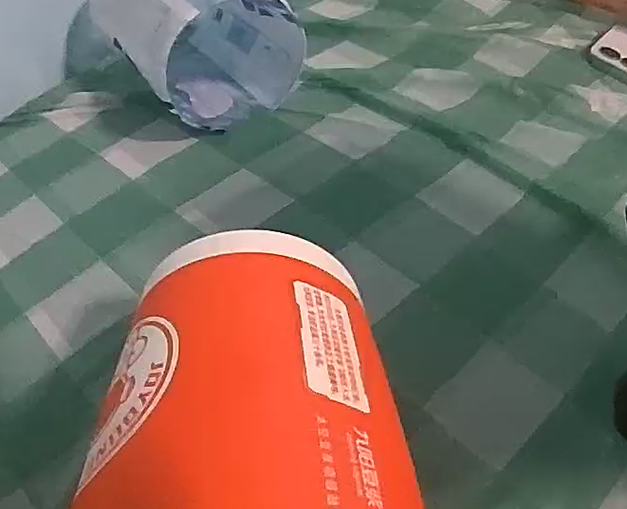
**Question:** State how much farther from the camera pixel (173,219) is than pixel (27,357). A rough figure will do.
**Answer:** 4 centimeters

**Question:** How far is pixel (543,88) away from pixel (173,219)? A rough figure will do.
**Answer:** 20 centimeters

**Question:** Pixel (391,427) is less than 7.2 centimeters from camera, true? (Y/N)
**Answer:** N

**Question:** How far does pixel (543,88) lie from the point of view of this shot? A rough figure will do.
**Answer:** 28 centimeters

**Question:** Please verify whether the lens is less than 20 centimeters from pixel (124,153). (Y/N)
**Answer:** N

**Question:** Compute the depth of pixel (57,308) in camera coordinates. A rough figure will do.
**Answer:** 19 centimeters

**Question:** How far is pixel (404,75) from me, looking through this camera? A rough figure will do.
**Answer:** 28 centimeters

**Question:** What's the spatial distance between pixel (124,153) and pixel (404,75)? A rough figure will do.
**Answer:** 14 centimeters

